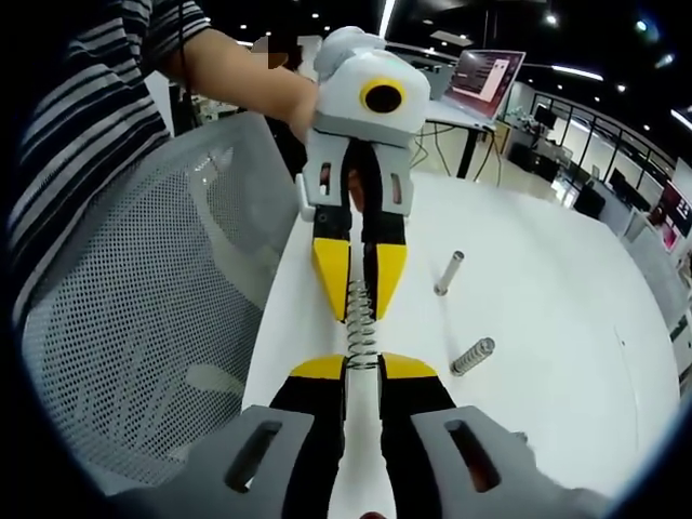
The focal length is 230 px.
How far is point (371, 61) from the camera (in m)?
0.097
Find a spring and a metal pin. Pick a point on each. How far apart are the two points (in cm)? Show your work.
Spring: at (359, 314), depth ≈ 13.0 cm
Metal pin: at (481, 350), depth ≈ 14.6 cm
Gap in the image plane ≈ 10.3 cm
Depth gap = 14.6 − 13.0 = 1.6 cm
Total distance = √(gap in the image plane² + depth gap²) = √(10.3² + 1.6²) = 10.4 cm
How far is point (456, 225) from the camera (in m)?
0.357
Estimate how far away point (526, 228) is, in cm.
38.5
